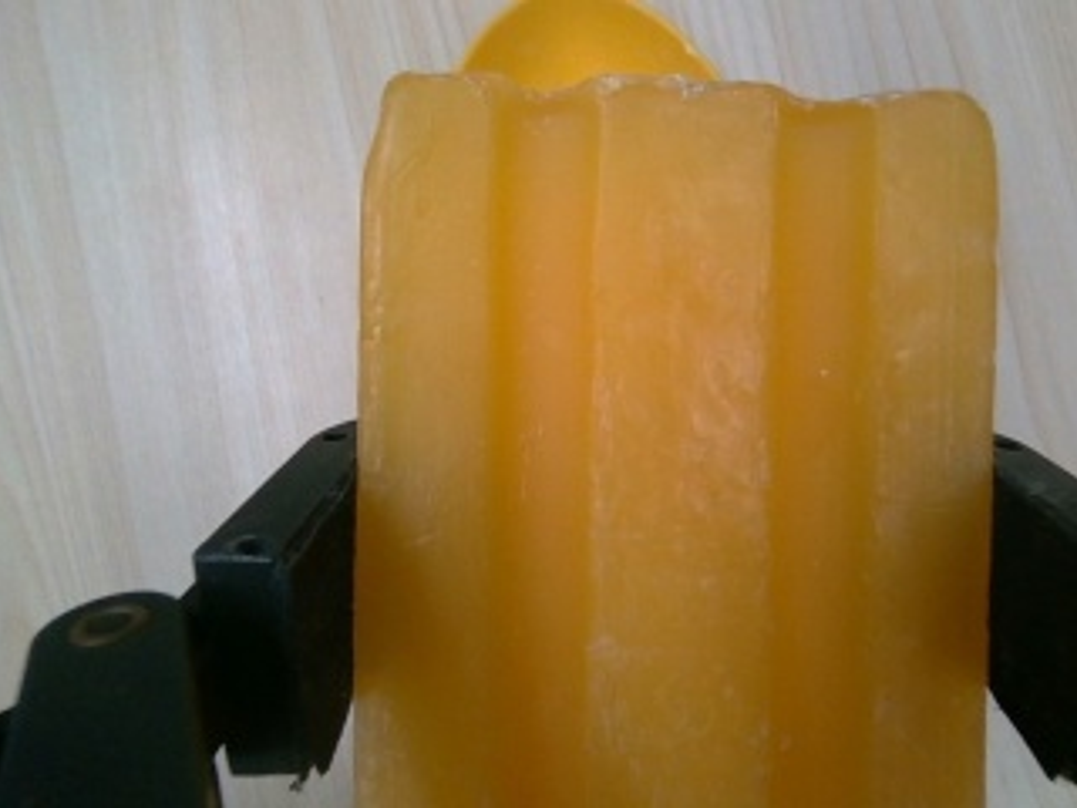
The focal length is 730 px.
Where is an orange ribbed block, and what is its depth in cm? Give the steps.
Position in the image: (681, 277)
Edge pixels: (362, 440), (992, 449)
Size in the image = sqrt((992 - 362)^2 + (449 - 440)^2) = 630 px
Physical size: about 6.5 cm
Depth = focal length * physical size / size in the image = 730 * 6.5 / 630 = 7.5 cm
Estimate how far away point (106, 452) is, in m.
0.204
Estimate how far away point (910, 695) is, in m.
0.074
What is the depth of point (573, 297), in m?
0.075
